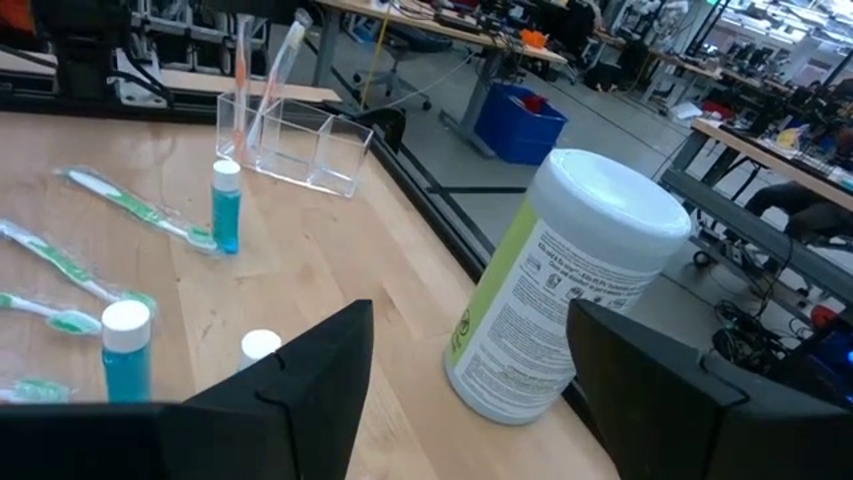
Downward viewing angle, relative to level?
roughly 34°
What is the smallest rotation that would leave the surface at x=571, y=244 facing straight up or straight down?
roughly 88°
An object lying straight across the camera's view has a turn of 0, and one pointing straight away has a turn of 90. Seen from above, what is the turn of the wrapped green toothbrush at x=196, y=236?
roughly 21°
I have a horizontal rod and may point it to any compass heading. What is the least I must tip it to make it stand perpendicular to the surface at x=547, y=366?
roughly 1°
